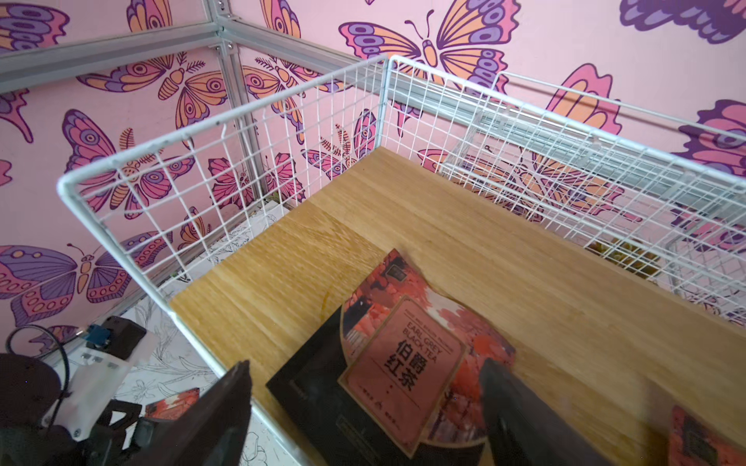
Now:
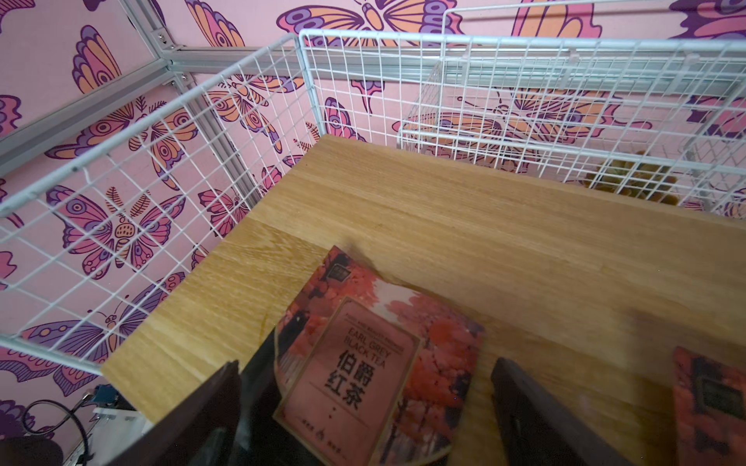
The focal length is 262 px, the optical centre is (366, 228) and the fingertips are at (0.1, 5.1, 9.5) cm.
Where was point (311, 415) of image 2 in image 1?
[371, 386]
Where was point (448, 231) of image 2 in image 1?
[488, 263]
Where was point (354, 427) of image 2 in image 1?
[408, 405]
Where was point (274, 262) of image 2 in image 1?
[334, 248]
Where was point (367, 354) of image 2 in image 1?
[421, 347]
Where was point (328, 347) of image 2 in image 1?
[389, 334]
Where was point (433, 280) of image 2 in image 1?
[474, 300]
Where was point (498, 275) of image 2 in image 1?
[528, 310]
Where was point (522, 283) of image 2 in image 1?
[546, 321]
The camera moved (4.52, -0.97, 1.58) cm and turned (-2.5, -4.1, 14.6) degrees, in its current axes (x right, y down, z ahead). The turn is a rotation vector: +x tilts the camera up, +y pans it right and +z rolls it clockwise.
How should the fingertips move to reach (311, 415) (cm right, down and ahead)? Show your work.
Same point in image 1: (371, 386)
Lens distortion: small
With the camera's turn undone = (371, 386) rotated by (2.5, 4.1, -14.6) degrees = (427, 364)
Disparity in x = 427 - 311 = 116 px
Pixels from centre = 427 - 366 = 61 px
Depth = (focal length * move right - pixels from centre * move ahead) / disparity = (262 * 4.52 - 61 * 1.58) / 116 = (1184.24 - 96.38) / 116 = 1087.86 / 116 = 9.4 cm
Right of the camera ≈ -2.0 cm
Down from the camera ≈ 6.3 cm
From the fingertips = (right, down, depth) - fingertips = (-2.0, 6.3, 9.4) - (0.1, 5.1, 9.5) = (-2.1, 1.2, -0.1) cm
Between the fingers? maybe
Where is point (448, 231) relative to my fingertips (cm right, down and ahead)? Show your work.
Same point in image 1: (488, 263)
Lens distortion: small
With the camera's turn undone = (488, 263) rotated by (2.5, 4.1, -14.6) degrees = (515, 217)
Disparity in x = 515 - 448 = 67 px
Pixels from centre = 515 - 366 = 149 px
Depth = (focal length * move right - pixels from centre * move ahead) / disparity = (262 * 4.52 - 149 * 1.58) / 67 = (1184.24 - 235.42) / 67 = 948.82 / 67 = 14.2 cm
Right of the camera = (x - centre x) * depth / focal length = (448 - 366) * 14.2 / 262 = 4.4 cm
Down from the camera = (y - centre y) * depth / focal length = (231 - 228) * 14.2 / 262 = 0.2 cm
From the fingertips = (right, down, depth) - fingertips = (4.4, 0.2, 14.2) - (0.1, 5.1, 9.5) = (4.3, -4.9, 4.7) cm
Between the fingers? no
